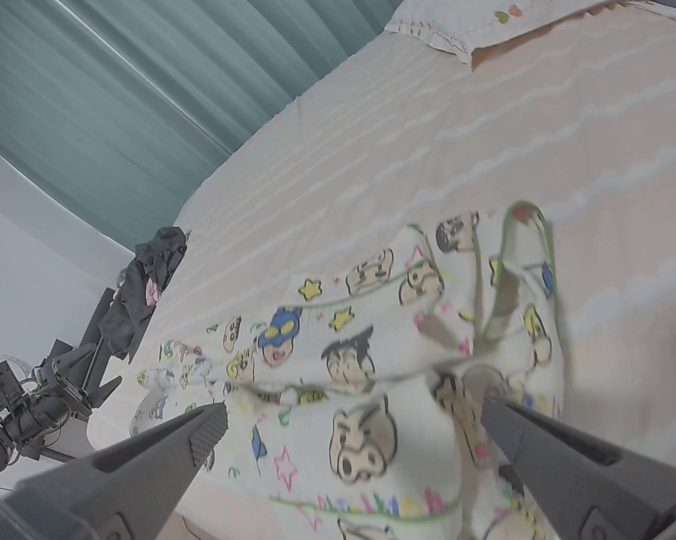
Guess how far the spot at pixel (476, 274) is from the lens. around 144 millimeters
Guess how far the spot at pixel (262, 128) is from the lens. around 1234 millimeters
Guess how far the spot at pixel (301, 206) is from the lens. around 405 millimeters
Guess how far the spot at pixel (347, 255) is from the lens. around 275 millimeters
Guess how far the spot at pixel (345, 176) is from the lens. around 367 millimeters
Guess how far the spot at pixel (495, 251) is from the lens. around 140 millimeters
